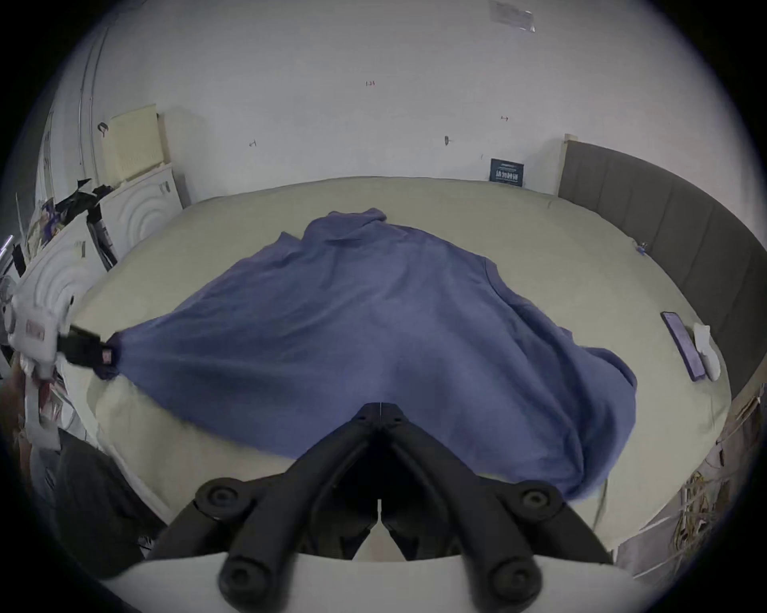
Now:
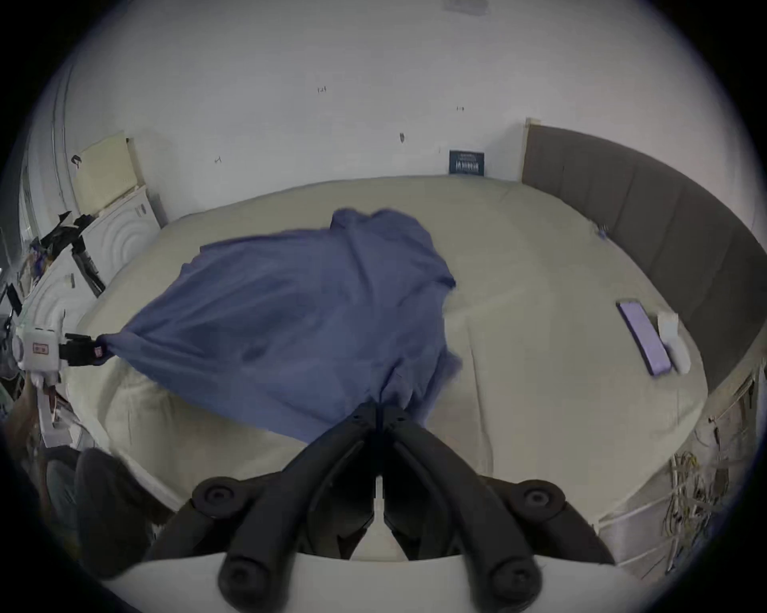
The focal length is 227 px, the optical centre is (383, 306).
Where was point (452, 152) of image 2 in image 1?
[493, 160]
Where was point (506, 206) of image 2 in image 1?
[554, 216]
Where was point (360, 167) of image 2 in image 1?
[401, 166]
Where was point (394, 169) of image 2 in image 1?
[435, 171]
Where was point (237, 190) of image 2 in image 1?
[268, 177]
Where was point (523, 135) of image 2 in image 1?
[562, 150]
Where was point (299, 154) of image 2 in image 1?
[339, 146]
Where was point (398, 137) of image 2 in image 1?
[442, 140]
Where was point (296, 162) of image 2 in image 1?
[335, 154]
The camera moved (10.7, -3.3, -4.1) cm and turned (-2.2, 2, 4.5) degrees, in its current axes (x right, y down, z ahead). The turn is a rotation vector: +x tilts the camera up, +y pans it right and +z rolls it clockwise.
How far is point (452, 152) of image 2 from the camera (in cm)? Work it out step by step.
Match in image 1: (493, 160)
Lens distortion: too large to triangulate
Depth by eye: about 87.7 cm
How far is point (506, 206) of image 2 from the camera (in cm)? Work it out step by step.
Match in image 1: (554, 216)
Lens distortion: too large to triangulate
Depth by eye: about 55.9 cm
